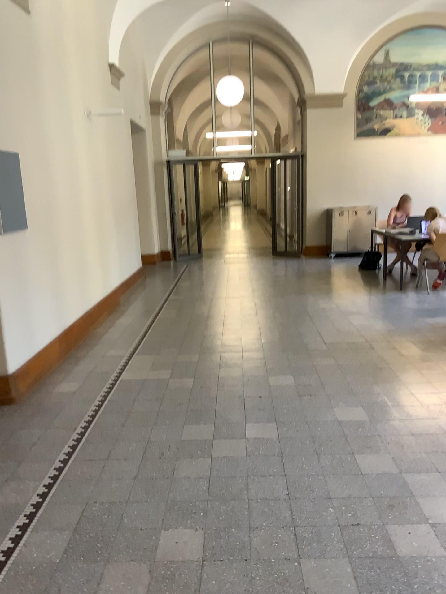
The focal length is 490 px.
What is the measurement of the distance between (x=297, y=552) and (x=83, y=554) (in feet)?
2.99

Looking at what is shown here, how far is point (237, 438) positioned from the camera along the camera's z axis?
10.0 ft

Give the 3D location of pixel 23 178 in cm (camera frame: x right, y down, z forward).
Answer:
(-157, -88, 389)

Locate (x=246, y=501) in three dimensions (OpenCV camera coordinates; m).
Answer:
(0.12, 1.03, 2.41)

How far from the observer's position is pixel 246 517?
2.30 meters

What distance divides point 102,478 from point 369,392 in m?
1.98

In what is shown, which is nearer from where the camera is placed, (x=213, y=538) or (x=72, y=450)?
(x=213, y=538)

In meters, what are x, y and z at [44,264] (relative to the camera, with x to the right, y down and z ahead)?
(-1.56, -0.23, 4.32)

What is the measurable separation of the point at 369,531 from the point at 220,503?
695 mm

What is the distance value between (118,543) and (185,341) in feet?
9.35

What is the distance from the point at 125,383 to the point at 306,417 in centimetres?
152

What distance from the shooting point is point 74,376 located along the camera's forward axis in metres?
4.20

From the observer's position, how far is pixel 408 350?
14.5ft

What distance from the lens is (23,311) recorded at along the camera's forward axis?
391cm

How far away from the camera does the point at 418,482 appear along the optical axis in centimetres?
251

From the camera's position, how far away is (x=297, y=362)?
430cm

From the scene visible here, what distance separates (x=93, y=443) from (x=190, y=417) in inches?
26.0

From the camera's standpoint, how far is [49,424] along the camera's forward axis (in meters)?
3.32

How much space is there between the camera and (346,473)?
8.59ft
